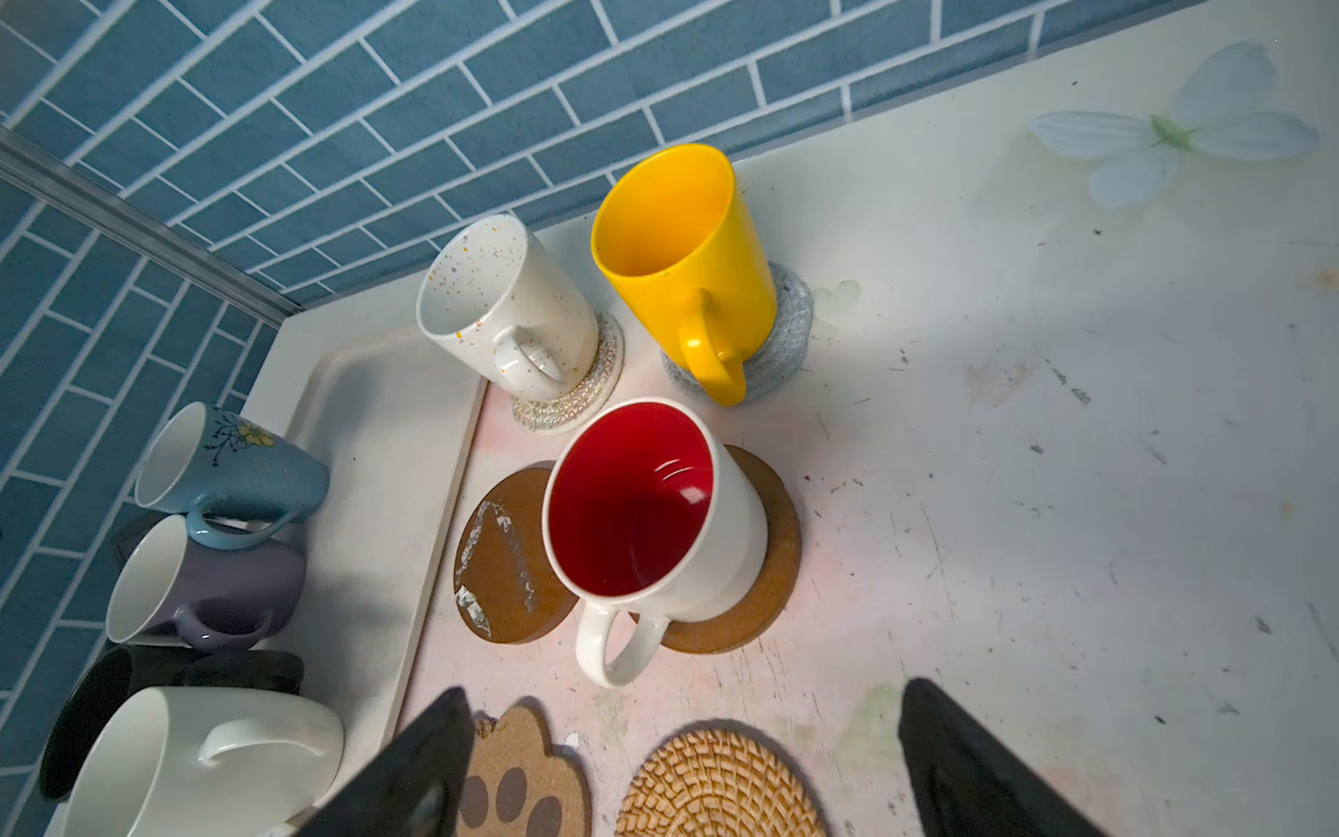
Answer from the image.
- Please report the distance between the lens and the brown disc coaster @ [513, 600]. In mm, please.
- approx. 302 mm
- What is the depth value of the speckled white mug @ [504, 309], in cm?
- approx. 27.6 cm
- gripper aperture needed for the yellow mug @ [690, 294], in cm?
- approx. 7.3 cm
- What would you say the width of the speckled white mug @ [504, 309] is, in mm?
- approx. 80 mm
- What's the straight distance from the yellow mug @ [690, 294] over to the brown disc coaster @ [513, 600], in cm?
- approx. 21.0 cm
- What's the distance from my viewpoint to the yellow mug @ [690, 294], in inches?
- approx. 9.1 in
